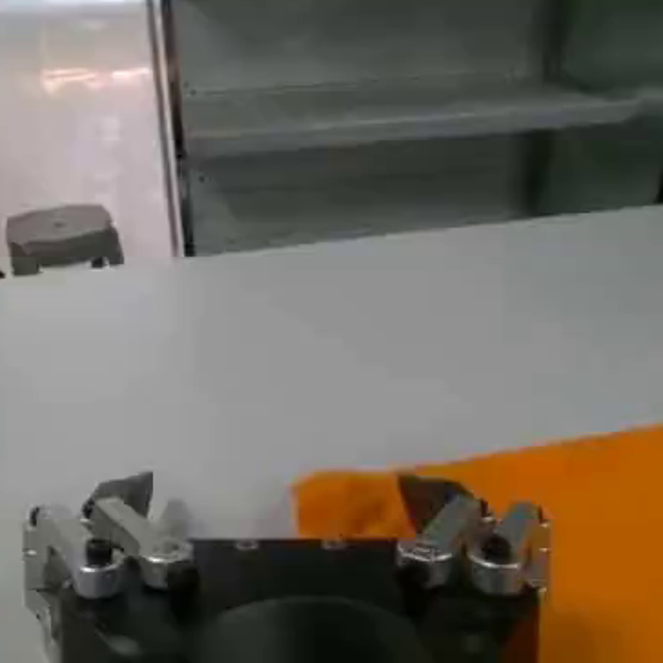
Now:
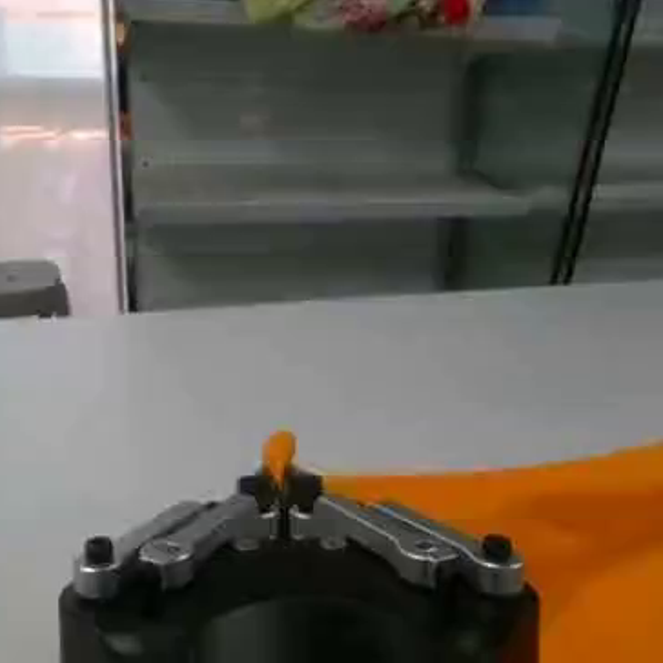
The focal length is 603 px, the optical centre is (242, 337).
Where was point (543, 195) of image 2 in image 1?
[649, 99]
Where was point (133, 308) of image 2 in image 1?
[189, 251]
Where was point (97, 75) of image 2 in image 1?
[138, 0]
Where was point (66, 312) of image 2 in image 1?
[118, 258]
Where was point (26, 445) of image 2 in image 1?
[76, 431]
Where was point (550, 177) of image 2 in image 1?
[658, 78]
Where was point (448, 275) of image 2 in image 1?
[528, 199]
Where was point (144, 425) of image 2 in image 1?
[219, 400]
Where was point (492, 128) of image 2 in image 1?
[585, 24]
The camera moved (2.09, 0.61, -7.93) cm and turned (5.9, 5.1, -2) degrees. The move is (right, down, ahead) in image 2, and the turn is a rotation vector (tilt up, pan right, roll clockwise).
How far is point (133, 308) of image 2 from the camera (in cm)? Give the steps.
In image 1: (189, 251)
Lens distortion: small
Corrected for the turn = (189, 251) rotated by (-5.9, -5.1, 2) degrees = (137, 310)
Shift in x = 137 - 133 = 4 px, too small to triangulate
Depth by eye ≈ 114.9 cm
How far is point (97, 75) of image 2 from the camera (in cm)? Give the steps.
In image 1: (138, 0)
Lens distortion: small
Corrected for the turn = (138, 0) rotated by (-5.9, -5.1, 2) degrees = (99, 68)
Shift in y = 68 - 75 = -7 px, too small to triangulate
Depth by eye ≈ 155.8 cm
